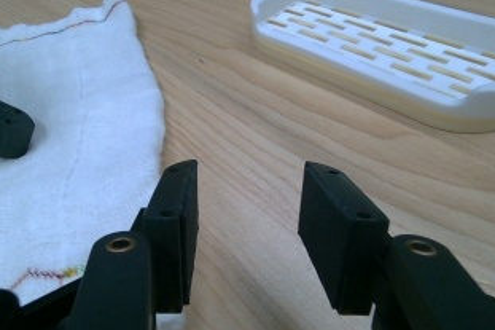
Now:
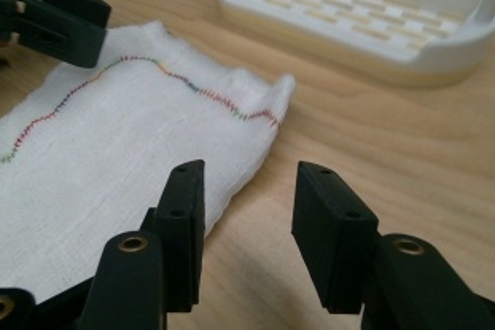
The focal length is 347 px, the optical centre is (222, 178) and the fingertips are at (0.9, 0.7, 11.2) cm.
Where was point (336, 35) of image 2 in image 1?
[374, 73]
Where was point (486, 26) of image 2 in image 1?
out of view
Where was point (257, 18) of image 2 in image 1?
[290, 51]
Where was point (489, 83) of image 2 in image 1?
out of view
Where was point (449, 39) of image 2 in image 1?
out of view
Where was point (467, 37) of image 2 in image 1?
out of view
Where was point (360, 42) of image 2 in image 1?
[400, 81]
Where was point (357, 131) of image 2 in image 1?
[396, 177]
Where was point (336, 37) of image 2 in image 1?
[374, 75]
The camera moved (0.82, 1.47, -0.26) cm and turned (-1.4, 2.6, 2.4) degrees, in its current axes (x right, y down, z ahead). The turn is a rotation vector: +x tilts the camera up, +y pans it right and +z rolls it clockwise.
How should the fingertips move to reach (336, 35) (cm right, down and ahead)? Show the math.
Same point in image 1: (374, 73)
Lens distortion: small
Corrected for the turn = (374, 73) rotated by (1.4, -2.6, -2.4) degrees = (352, 60)
Parallax in y = 60 - 35 = 25 px
Pixels from centre = 60 - 178 = -118 px
Depth = (focal length * move down - pixels from centre * move ahead) / parallax = (347 * 1.47 - (-118) * (-0.26)) / 25 = (510.09 - 30.68) / 25 = 479.41 / 25 = 19.2 cm
Right of the camera = (x - centre x) * depth / focal length = (336 - 222) * 19.2 / 347 = 6.3 cm
Down from the camera = (y - centre y) * depth / focal length = (35 - 178) * 19.2 / 347 = -7.9 cm
Offset = (right, down, depth) - fingertips = (6.3, -7.9, 19.2) - (0.9, 0.7, 11.2) = (5.4, -8.6, 8.0) cm
Would the fingertips close on that exact spot? no
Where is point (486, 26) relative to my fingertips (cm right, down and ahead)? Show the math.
Same point in image 1: out of view, so can't triangulate
Depth by eye: about 15.7 cm
Right of the camera: about 12.1 cm
Down from the camera: about -6.9 cm
Offset = (right, down, depth) - fingertips = (12.1, -6.9, 15.7) - (0.9, 0.7, 11.2) = (11.2, -7.6, 4.5) cm
Would the fingertips close on that exact spot? no
